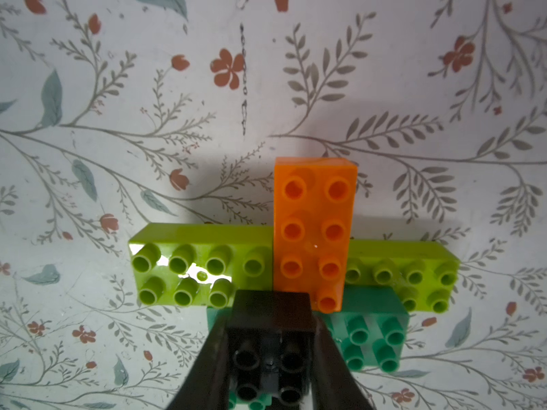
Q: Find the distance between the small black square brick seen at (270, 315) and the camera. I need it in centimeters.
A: It's about 8.6 cm away.
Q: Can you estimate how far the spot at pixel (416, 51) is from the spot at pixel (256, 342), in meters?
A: It comes to 0.136 m.
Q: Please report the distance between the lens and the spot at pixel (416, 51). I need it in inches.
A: 4.2 in from the camera.
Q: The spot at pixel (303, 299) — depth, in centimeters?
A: It's 9.6 cm away.
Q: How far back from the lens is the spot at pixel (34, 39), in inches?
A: Estimated at 4.3 in.
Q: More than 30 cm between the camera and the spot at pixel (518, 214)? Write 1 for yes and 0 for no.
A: 0
